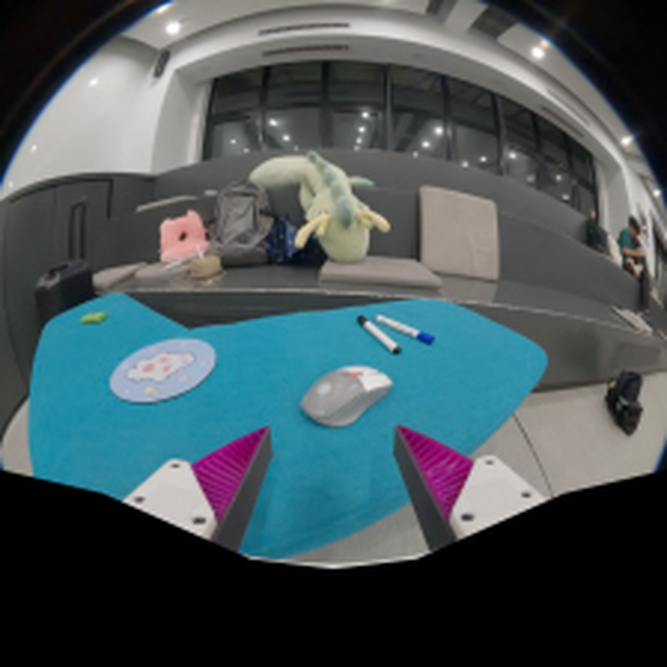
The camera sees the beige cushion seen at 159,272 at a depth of 0.98 m.
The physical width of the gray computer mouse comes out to 0.05 m.
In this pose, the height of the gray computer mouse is 0.04 m.
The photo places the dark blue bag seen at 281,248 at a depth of 1.17 m.
